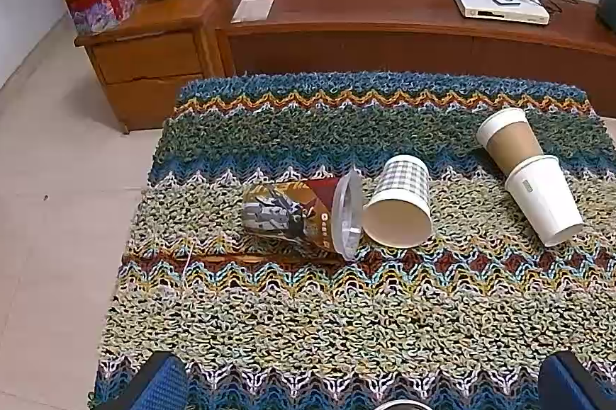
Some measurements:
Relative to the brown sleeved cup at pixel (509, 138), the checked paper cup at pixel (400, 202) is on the left in the image.
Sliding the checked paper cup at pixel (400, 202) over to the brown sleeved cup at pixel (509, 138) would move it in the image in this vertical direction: up.
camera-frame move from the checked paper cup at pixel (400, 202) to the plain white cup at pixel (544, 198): 15.8 cm to the right, 0.7 cm up and 2.4 cm forward
